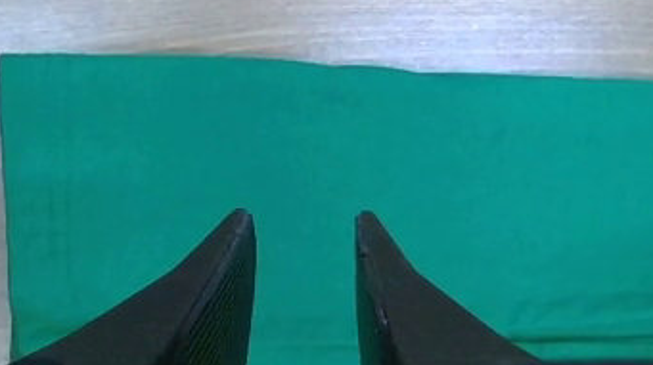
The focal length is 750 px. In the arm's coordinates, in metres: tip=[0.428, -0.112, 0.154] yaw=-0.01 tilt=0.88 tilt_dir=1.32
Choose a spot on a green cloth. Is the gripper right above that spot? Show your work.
Green cloth: pixel (606, 218)
Where the gripper would land: (215, 174)
Gap right in the image ≈ 0.167 m
Gap up in the image ≈ -0.024 m
Image right, in the arm's axes = (cos(yaw), sin(yaw)) = (cos(-0.01), sin(-0.01)) = (1.000, -0.010)
Image up, in the arm's axes = (-sin(yaw), cos(yaw)) = (0.010, 1.000)
Move = gap right × image right + gap up × image up = 0.167 × (1.000, -0.010) + (-0.024) × (0.010, 1.000) = (0.167, -0.026) m
Target = tip + move = (0.428, -0.112) + (0.167, -0.026) = (0.595, -0.138) m
Distance to move = √(0.167² + (-0.026)²) = 0.169 m
Lined up (within 0.02 m)? 0.169 ≥ 0.02, so no
